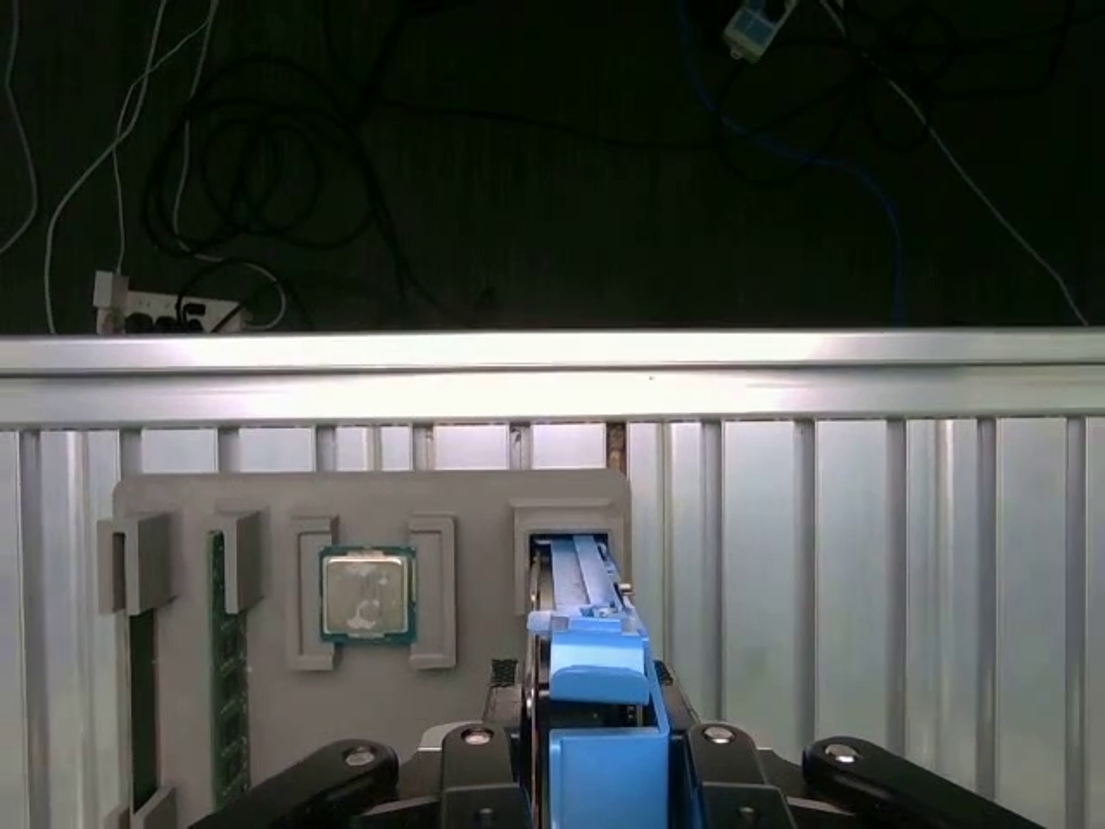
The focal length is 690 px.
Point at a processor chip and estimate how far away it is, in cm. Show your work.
Location: (366, 593)
Edges: (320, 594), (413, 594)
Apparent size = 413 − 320 = 93 px
Actual size ≈ 3.5 cm
Distance = focal length × actual size ÷ apparent size = 690 × 3.5 ÷ 93 = 26.0 cm
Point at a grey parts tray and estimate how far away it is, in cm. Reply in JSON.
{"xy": [468, 491], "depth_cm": 27.2}
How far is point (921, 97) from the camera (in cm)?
110.7
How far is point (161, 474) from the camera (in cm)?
27.1
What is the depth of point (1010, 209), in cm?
111.9
